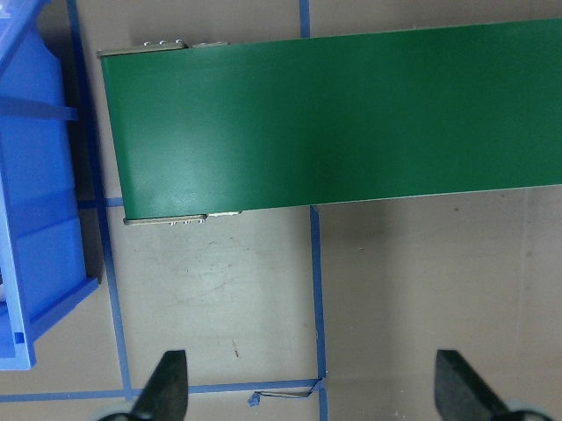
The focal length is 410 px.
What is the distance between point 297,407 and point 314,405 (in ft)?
0.07

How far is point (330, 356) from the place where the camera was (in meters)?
0.49

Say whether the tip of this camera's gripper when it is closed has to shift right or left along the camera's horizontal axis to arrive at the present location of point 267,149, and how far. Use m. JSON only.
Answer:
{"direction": "left", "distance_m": 0.027}

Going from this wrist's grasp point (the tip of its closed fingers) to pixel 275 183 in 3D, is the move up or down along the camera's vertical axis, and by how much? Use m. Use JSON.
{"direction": "up", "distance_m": 0.084}

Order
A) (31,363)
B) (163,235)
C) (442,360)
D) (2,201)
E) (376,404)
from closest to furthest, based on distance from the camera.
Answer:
(442,360)
(2,201)
(31,363)
(163,235)
(376,404)

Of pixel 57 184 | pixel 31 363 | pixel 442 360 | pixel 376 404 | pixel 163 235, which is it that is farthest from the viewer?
pixel 376 404

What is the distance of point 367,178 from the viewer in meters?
0.38

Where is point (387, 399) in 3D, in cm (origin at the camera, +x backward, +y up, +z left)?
(-50.6, -23.3, -13.0)

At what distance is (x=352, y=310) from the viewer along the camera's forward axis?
0.48 m

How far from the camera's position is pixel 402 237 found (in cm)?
46.7

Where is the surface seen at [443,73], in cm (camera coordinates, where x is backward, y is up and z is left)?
(-36.7, 12.6, -14.5)

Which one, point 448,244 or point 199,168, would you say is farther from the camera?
point 448,244

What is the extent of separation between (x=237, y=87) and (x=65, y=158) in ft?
0.67

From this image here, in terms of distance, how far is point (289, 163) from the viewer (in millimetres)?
380

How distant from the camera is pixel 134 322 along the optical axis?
0.49m

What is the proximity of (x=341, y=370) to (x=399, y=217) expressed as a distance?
201 millimetres

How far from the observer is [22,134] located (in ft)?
1.16

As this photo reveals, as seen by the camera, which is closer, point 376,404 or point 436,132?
point 436,132

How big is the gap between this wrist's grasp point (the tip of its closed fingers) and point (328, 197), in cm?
23.8

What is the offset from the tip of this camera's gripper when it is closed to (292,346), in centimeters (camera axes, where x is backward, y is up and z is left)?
(-33.2, -10.6, 0.1)

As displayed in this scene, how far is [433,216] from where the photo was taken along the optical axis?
1.517 ft

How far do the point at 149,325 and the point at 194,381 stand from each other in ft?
0.29

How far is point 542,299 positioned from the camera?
1.580 feet

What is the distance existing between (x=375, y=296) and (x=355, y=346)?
0.07 meters

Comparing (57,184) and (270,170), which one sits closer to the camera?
(270,170)

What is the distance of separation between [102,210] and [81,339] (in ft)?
0.54

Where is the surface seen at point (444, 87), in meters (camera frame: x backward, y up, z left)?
(-0.369, 0.114, -0.146)
